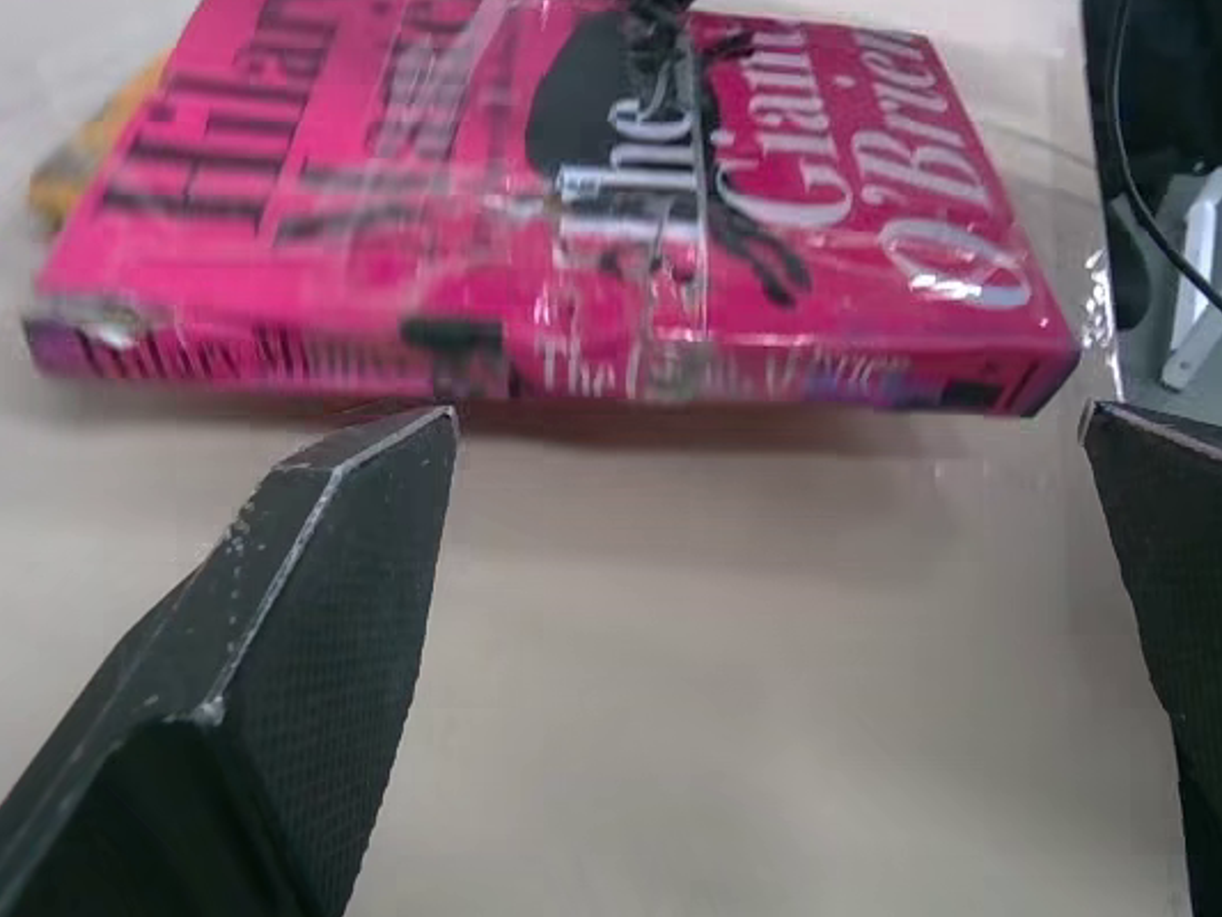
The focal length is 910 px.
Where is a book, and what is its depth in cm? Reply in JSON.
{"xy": [386, 184], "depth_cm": 21.2}
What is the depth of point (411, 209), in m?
0.207
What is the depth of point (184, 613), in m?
0.060
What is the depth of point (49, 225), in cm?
24.8
